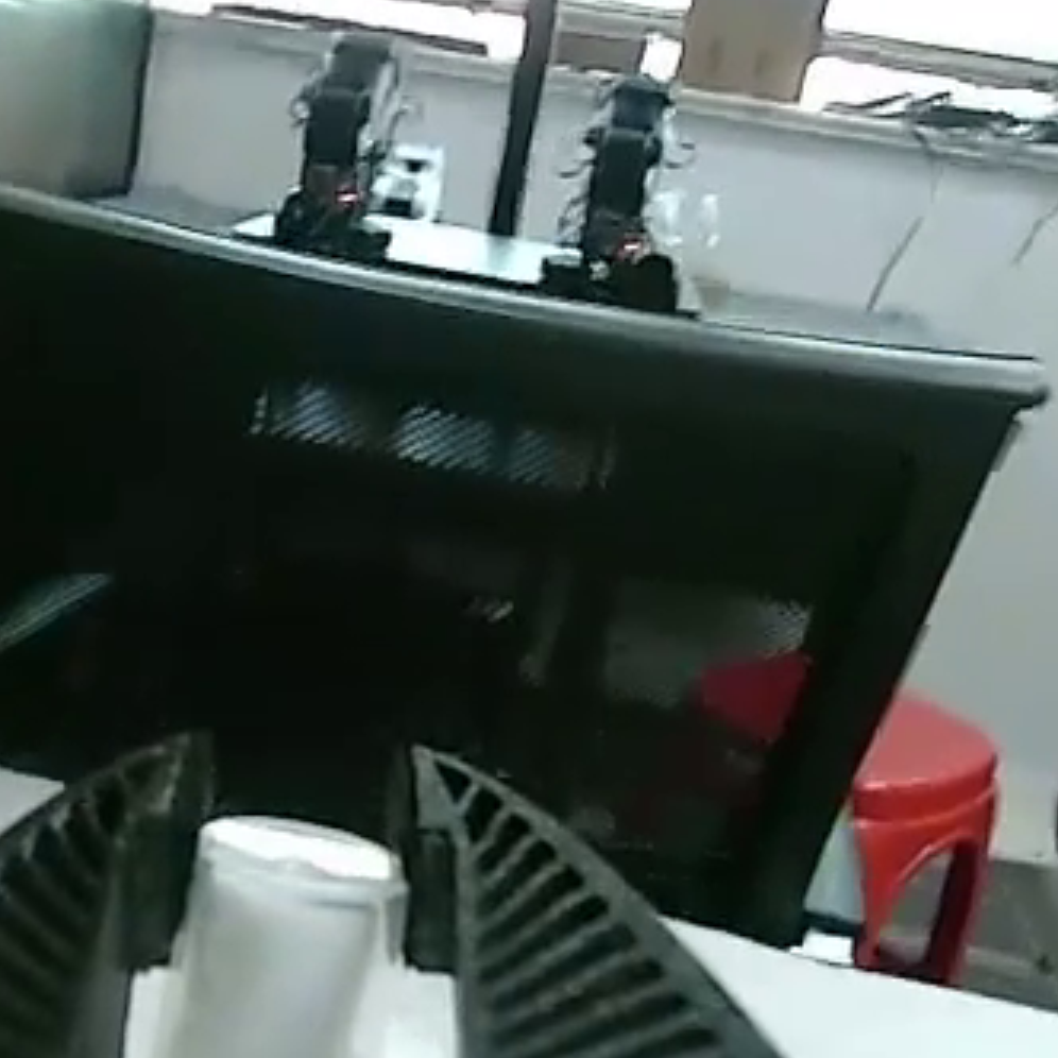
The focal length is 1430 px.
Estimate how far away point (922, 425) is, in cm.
46.3
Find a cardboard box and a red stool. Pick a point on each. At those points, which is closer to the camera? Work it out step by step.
Cardboard box: at (753, 17), depth ≈ 197.8 cm
Red stool: at (925, 798), depth ≈ 133.2 cm
Depths: 133.2 < 197.8
Closer to the camera: red stool
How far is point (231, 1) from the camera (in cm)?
232.0
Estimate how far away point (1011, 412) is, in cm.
45.0
